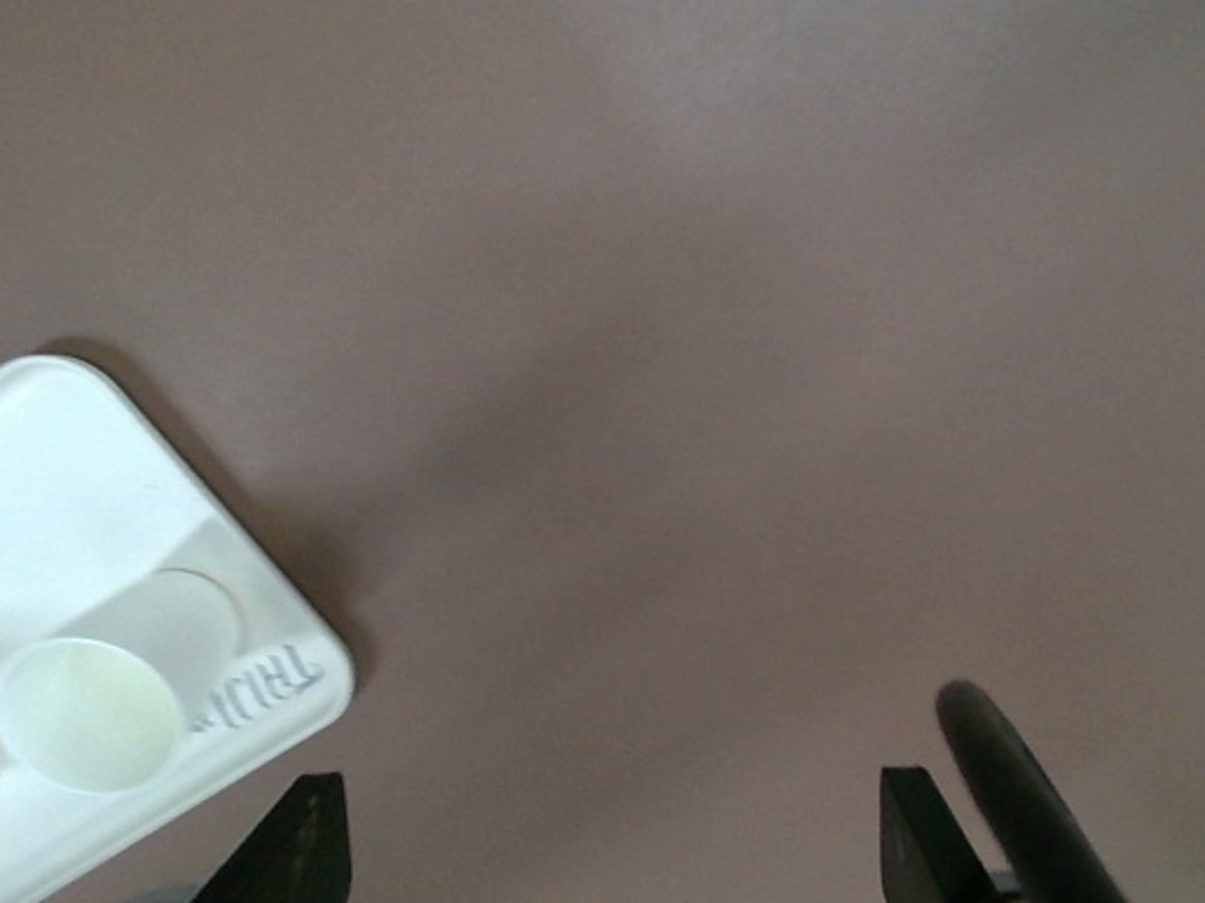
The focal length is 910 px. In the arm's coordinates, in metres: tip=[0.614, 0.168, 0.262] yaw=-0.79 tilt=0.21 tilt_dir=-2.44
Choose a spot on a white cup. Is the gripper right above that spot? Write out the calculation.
White cup: pixel (97, 700)
Spot straight below the gripper: (651, 399)
Gap right in the image ≈ -0.231 m
Gap up in the image ≈ -0.107 m
Image right, in the arm's axes = (cos(yaw), sin(yaw)) = (cos(-0.79), sin(-0.79)) = (0.704, -0.710)
Image up, in the arm's axes = (-sin(yaw), cos(yaw)) = (0.710, 0.704)
Move = gap right · image right + gap up · image up = -0.231 · (0.704, -0.710) + (-0.107) · (0.710, 0.704) = (-0.239, 0.089) m
New position = tip + move = (0.614, 0.168) + (-0.239, 0.089) = (0.375, 0.257) m
Length of the move = √((-0.239)² + 0.089²) = 0.255 m
Lined up (within 0.02 m)? 0.255 ≥ 0.02, so no
